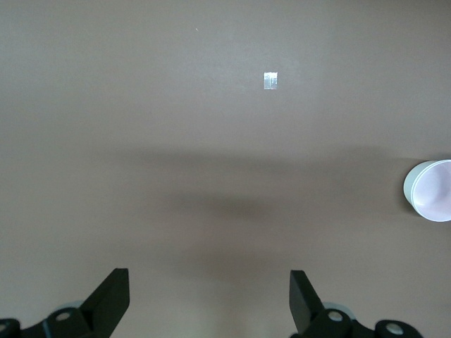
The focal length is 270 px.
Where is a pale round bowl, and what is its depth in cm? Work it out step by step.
Position in the image: (432, 192)
Endpoints: (427, 161), (427, 219)
Apparent size = 219 − 161 = 58 px
Real size ≈ 11.3 cm
Depth = focal length × real size / apparent size = 270 × 11.3 / 58 = 52.6 cm
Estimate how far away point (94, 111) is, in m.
0.52
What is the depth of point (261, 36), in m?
0.48
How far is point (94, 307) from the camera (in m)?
0.11
